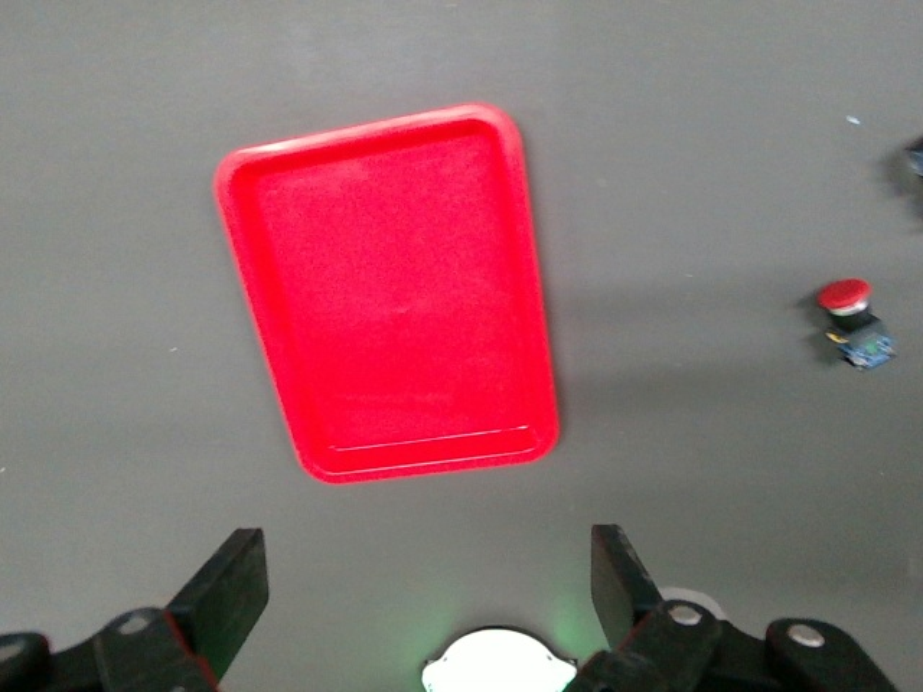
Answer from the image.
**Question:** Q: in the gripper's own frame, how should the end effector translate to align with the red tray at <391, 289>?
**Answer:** 6.1 cm to the left, then 9.0 cm up

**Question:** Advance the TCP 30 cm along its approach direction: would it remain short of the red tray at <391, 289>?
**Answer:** yes

